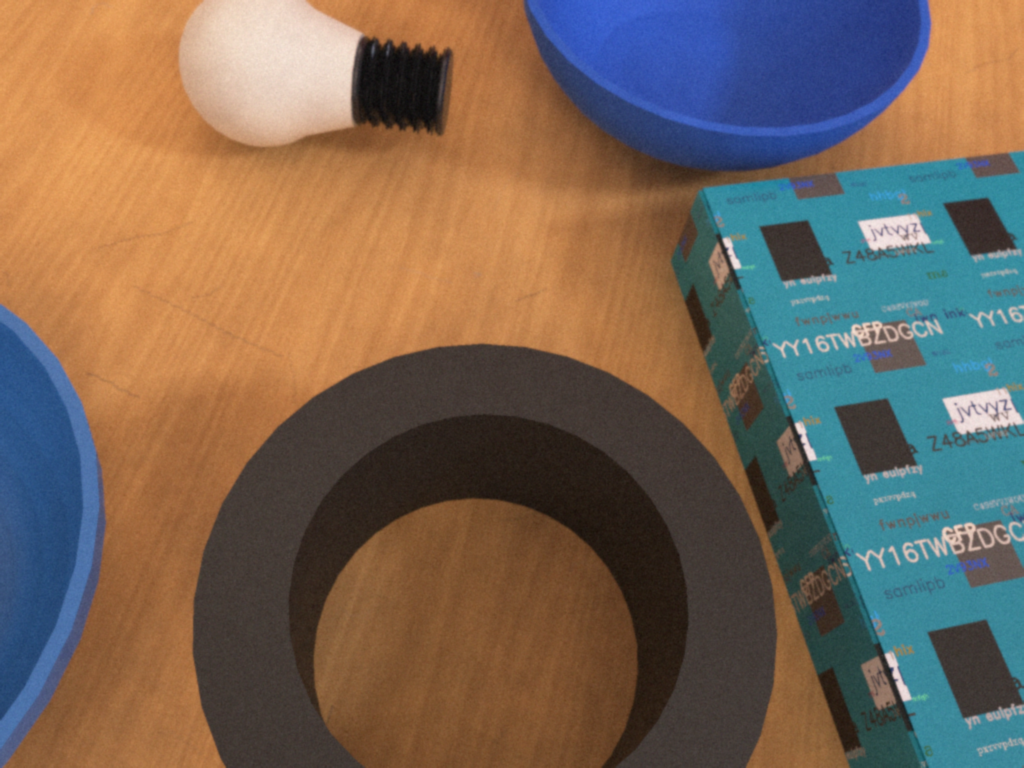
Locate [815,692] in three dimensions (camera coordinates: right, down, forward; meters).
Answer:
(0.072, 0.073, 0.224)

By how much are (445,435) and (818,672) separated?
0.107 metres

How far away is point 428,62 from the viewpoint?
26.8 centimetres

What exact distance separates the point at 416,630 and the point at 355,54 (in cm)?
15.7

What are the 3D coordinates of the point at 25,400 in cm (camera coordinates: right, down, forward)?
(-11.2, 0.4, 21.6)

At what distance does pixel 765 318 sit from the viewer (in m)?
0.233

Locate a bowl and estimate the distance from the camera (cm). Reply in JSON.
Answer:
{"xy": [731, 72], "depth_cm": 31.5}

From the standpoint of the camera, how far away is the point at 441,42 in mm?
316

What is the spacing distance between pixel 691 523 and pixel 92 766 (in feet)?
0.453

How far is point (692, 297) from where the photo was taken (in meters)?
0.268

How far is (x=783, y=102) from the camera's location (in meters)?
0.310

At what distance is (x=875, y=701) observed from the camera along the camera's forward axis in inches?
7.88

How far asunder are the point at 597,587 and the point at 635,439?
0.168ft

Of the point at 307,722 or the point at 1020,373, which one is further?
the point at 1020,373

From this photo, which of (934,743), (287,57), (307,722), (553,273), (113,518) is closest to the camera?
(307,722)

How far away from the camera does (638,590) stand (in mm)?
218

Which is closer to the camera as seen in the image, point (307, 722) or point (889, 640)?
point (307, 722)

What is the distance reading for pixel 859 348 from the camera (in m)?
0.231
